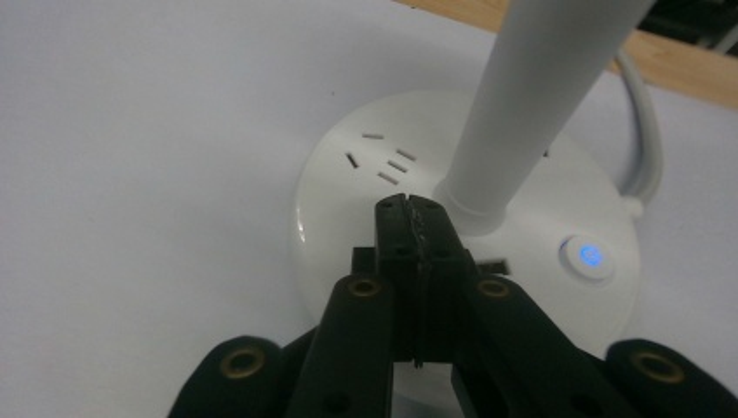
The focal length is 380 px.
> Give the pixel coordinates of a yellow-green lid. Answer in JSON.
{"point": null}
